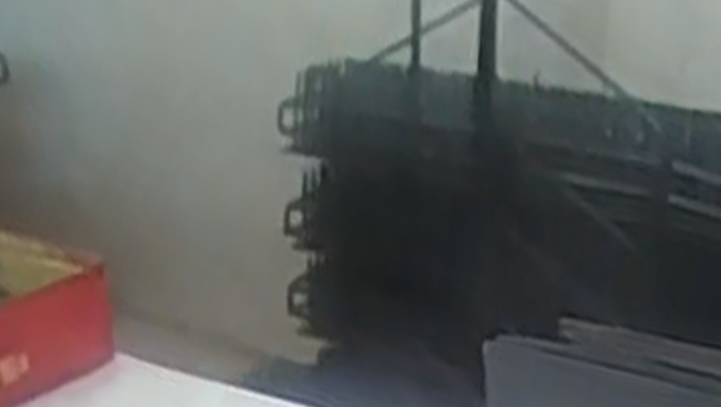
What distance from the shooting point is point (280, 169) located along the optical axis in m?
1.825

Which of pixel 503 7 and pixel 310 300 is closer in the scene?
pixel 503 7

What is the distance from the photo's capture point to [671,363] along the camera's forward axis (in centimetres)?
68.2

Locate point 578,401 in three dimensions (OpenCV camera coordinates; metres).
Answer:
(0.098, 0.090, 0.699)

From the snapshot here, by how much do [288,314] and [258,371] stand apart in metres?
0.148

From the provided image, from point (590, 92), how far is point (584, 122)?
1.30 inches

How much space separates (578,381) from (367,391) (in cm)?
118.1

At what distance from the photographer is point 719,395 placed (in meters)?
0.668

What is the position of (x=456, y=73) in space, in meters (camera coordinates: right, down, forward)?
(0.106, -0.143, 1.714)

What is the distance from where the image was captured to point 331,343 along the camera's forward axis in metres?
1.867

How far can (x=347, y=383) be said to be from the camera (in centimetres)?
187.7

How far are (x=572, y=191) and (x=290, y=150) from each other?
0.347 m

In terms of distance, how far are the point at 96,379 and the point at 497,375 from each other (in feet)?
0.789

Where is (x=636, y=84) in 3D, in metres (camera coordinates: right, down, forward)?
(0.338, -0.146, 1.921)

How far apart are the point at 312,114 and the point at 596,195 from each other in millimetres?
352

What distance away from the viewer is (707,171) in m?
1.576

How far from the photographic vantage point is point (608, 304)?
1.674m

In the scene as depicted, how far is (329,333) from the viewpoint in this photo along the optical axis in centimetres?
186.8

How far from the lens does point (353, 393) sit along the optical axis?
6.182ft
